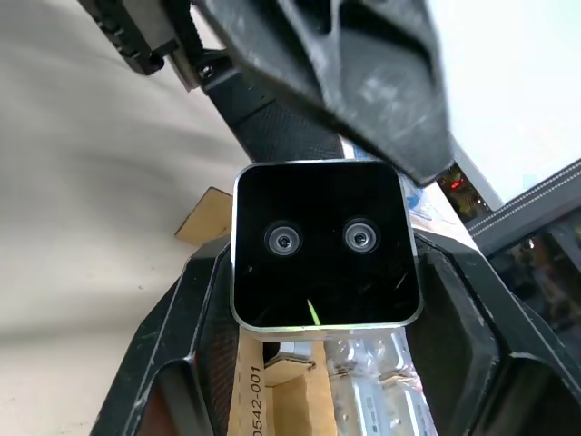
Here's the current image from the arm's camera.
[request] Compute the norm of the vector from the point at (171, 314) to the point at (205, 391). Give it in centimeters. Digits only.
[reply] 1.5
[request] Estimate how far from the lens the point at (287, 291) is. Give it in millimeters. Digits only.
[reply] 79
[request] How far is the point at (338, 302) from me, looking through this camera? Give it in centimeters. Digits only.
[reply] 7.7
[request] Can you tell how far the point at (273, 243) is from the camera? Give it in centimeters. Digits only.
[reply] 8.3
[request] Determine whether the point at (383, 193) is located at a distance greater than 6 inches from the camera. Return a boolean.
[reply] false
